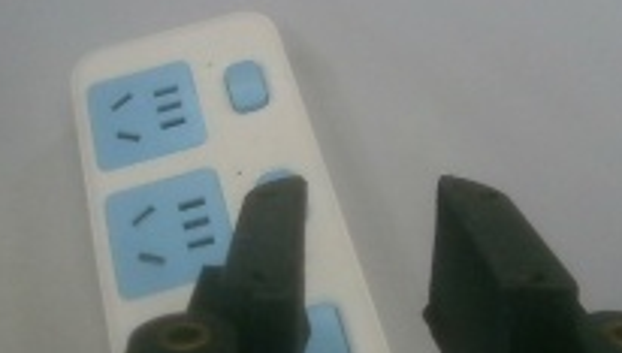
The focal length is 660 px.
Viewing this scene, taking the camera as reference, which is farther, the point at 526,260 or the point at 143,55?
the point at 143,55

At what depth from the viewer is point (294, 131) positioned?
0.657ft

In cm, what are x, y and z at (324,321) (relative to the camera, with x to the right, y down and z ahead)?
(0.4, 3.8, 17.1)

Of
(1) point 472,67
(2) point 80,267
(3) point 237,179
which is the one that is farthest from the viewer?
(1) point 472,67

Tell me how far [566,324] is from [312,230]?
0.381 feet

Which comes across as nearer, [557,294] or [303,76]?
[557,294]

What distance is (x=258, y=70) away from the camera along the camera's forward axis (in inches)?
8.25

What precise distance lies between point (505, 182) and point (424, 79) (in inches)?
1.93

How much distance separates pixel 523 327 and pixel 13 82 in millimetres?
230

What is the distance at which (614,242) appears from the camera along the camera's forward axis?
8.29 inches

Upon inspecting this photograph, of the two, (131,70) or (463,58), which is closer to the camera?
(131,70)

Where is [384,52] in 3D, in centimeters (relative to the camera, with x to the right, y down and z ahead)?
(2.8, -4.7, 24.8)

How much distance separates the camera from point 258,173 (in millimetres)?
194

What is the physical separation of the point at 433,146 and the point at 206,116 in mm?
79

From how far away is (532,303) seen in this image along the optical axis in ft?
0.233

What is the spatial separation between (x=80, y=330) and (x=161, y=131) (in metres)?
0.068

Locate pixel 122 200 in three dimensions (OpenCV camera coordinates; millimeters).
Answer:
(-55, 7, 192)

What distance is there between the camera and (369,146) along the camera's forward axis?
0.230 meters

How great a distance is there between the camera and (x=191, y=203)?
19.0 cm

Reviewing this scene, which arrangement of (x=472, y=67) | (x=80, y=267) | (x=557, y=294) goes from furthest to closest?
(x=472, y=67)
(x=80, y=267)
(x=557, y=294)

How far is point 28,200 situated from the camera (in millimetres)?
226

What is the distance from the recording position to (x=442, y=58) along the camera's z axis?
24.6cm

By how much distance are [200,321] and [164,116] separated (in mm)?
139
